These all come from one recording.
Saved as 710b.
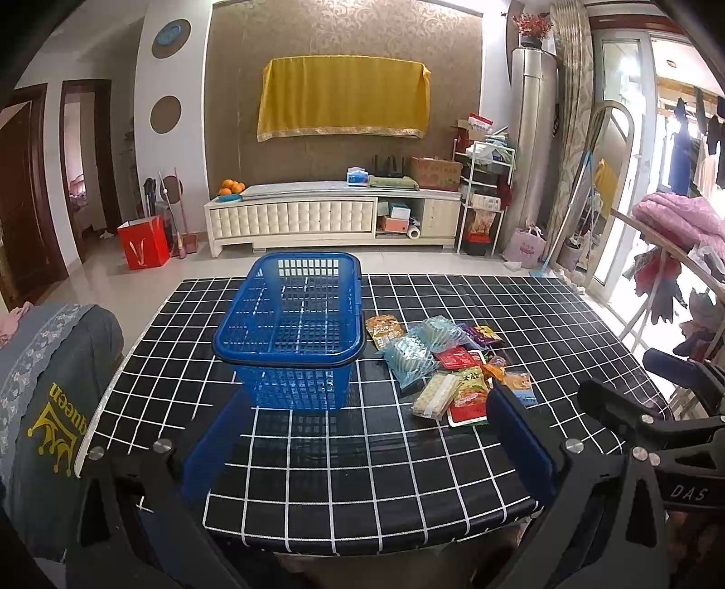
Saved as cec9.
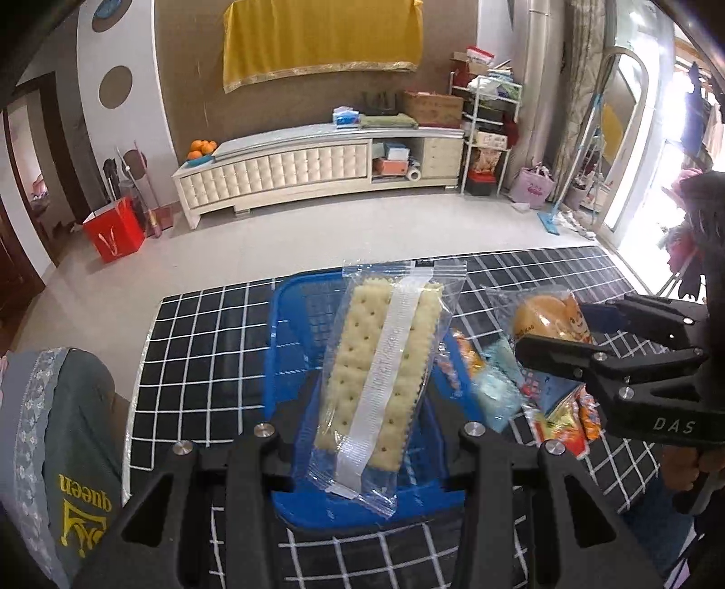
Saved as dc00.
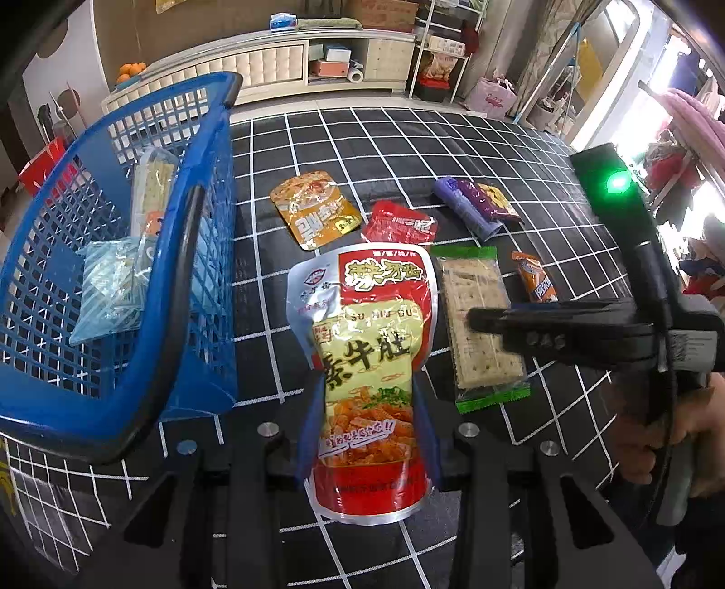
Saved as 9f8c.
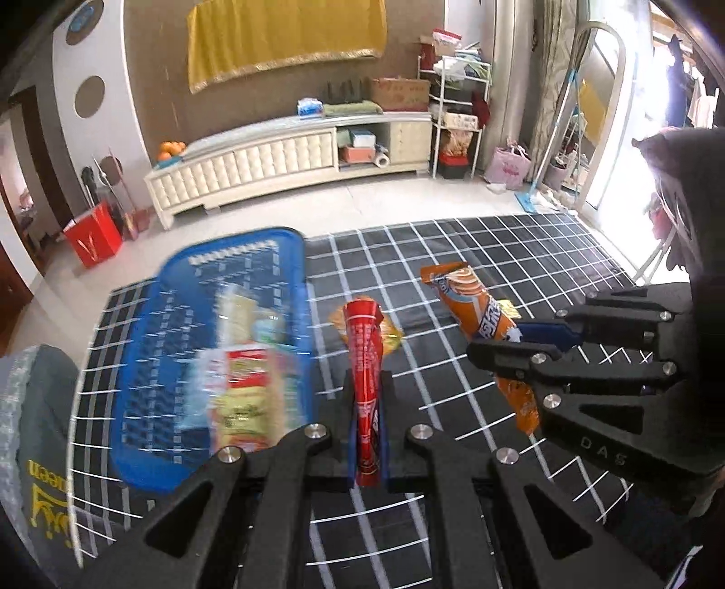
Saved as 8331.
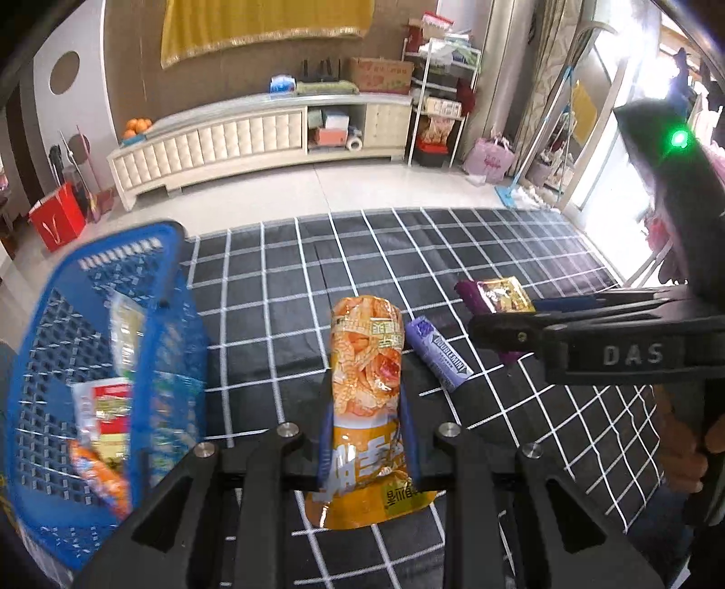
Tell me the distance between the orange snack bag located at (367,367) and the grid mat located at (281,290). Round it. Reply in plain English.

In the real scene, the orange snack bag located at (367,367) and the grid mat located at (281,290) are separated by 23 cm, point to point.

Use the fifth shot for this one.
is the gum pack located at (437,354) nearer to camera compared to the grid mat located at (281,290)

yes

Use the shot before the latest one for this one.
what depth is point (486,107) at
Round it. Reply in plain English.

Relative to the camera, point (486,107) sits at a depth of 126 cm.

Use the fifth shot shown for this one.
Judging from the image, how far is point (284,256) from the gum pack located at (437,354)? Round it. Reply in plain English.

Going straight from point (284,256) to the gum pack located at (437,354) covers 22 cm.

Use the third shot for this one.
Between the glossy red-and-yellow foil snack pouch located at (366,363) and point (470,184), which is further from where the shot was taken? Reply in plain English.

Of point (470,184) and the glossy red-and-yellow foil snack pouch located at (366,363), the camera is farther from point (470,184).

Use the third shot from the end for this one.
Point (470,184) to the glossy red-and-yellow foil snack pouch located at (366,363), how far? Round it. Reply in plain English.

distance from point (470,184) to the glossy red-and-yellow foil snack pouch located at (366,363) is roughly 23 cm

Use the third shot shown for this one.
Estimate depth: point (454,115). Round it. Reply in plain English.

The camera sees point (454,115) at a depth of 40 cm.

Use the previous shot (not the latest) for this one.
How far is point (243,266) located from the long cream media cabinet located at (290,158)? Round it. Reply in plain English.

Point (243,266) and the long cream media cabinet located at (290,158) are 134 cm apart.

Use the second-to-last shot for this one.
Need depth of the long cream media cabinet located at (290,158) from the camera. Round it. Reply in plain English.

The distance between the lens and the long cream media cabinet located at (290,158) is 136 cm.

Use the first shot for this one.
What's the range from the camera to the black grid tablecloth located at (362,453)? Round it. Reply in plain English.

The photo places the black grid tablecloth located at (362,453) at a depth of 32 cm.

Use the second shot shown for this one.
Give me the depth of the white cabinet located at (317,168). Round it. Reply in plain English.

The z-distance from the camera to the white cabinet located at (317,168) is 142 cm.

